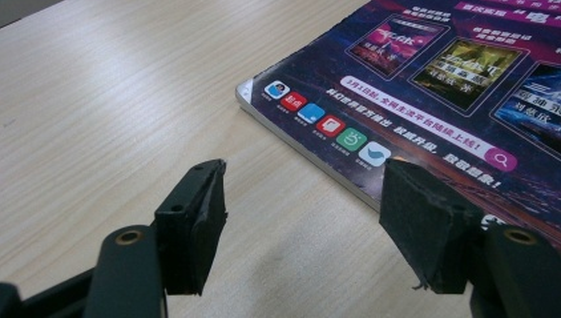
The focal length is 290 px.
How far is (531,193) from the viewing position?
0.12 metres

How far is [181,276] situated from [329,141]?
10.9 centimetres

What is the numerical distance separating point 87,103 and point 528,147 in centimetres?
28.4

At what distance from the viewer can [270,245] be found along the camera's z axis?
0.442ft

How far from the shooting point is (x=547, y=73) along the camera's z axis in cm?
16.0

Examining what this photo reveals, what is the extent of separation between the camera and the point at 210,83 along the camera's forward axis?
213 mm

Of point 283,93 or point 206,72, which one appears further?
point 206,72

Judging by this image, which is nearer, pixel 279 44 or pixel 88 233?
pixel 88 233

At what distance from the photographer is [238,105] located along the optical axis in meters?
0.19

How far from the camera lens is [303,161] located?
0.16m

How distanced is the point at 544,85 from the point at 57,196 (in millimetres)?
284

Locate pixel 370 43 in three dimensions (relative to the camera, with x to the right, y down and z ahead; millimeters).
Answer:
(62, -81, 200)

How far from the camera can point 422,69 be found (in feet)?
0.58

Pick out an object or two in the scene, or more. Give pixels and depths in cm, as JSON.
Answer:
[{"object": "cover", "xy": [431, 85], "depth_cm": 16.8}]

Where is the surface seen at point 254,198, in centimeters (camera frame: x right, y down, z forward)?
(-1.4, 2.1, 15.0)

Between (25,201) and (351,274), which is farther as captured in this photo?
(25,201)

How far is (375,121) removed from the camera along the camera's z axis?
159 mm

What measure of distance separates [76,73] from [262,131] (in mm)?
191
